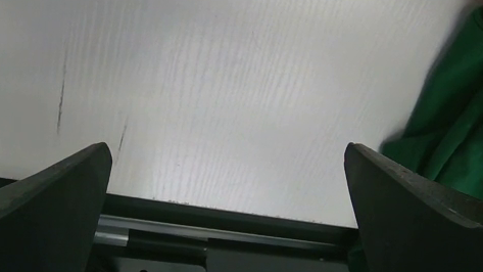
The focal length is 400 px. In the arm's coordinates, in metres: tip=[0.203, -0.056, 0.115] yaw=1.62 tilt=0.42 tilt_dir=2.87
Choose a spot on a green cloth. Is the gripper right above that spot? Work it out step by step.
Green cloth: pixel (478, 137)
Spot straight below the gripper: (197, 57)
Error right in the picture ≈ 0.172 m
Error up in the picture ≈ -0.046 m
Picture right, in the arm's axes = (cos(yaw), sin(yaw)) = (cos(1.62), sin(1.62)) = (-0.049, 0.999)
Picture up, in the arm's axes = (-sin(yaw), cos(yaw)) = (-0.999, -0.049)
Move = error right × picture right + error up × picture up = 0.172 × (-0.049, 0.999) + (-0.046) × (-0.999, -0.049) = (0.038, 0.174) m
Goal = tip + move = (0.203, -0.056) + (0.038, 0.174) = (0.241, 0.118) m
Distance to move = √(0.038² + 0.174²) = 0.178 m
Lined up (within 0.02 m)? 0.178 ≥ 0.02, so no
